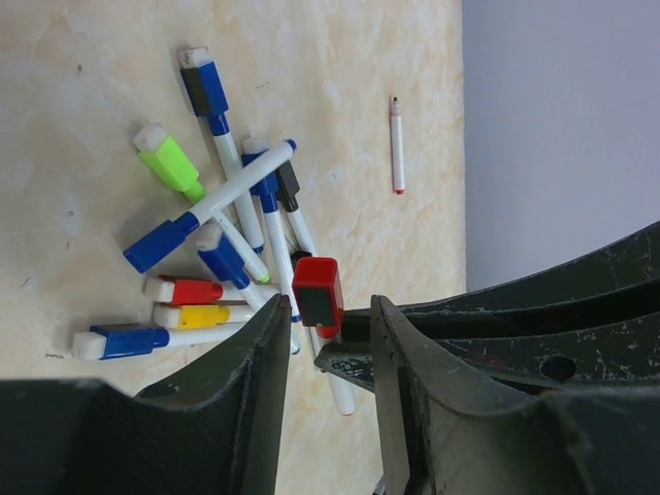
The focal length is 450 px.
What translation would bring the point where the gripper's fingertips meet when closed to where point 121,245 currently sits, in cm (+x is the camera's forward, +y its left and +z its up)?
(4.2, 9.0, 2.0)

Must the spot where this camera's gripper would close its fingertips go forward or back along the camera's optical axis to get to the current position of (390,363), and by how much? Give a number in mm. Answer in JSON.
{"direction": "back", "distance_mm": 50}

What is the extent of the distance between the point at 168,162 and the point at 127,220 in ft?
0.101

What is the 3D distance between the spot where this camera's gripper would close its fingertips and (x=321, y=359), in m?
0.026

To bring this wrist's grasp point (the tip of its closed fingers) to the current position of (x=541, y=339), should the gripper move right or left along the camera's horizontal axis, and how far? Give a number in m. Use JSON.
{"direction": "right", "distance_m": 0.067}

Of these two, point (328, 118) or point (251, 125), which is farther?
point (328, 118)

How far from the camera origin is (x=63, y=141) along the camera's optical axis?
0.165 m

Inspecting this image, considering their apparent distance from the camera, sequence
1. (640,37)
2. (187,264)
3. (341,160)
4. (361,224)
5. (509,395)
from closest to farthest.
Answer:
(509,395) < (187,264) < (341,160) < (361,224) < (640,37)

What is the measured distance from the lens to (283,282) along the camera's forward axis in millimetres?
272

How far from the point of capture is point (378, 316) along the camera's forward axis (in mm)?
125

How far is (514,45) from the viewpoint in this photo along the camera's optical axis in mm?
556

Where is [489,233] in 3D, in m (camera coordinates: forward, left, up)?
(0.695, -0.248, 0.022)

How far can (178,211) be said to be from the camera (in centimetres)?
21.5

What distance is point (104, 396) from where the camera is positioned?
1.30 inches

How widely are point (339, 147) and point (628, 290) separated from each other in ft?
0.747

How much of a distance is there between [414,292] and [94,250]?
1.217 ft

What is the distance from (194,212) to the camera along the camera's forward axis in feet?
0.677

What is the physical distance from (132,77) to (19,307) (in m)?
0.101

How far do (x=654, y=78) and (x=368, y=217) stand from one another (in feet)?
1.286

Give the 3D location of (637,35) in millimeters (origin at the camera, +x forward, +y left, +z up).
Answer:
(490, -342, 235)

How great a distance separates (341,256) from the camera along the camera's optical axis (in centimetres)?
35.2

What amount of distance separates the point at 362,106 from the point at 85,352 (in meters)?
0.260

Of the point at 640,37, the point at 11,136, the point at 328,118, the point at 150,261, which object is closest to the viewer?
the point at 11,136

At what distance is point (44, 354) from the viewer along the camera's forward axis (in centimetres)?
17.0

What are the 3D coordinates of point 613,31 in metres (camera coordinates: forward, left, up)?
(0.499, -0.320, 0.244)

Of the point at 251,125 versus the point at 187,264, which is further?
the point at 251,125

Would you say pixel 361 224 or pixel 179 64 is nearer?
pixel 179 64
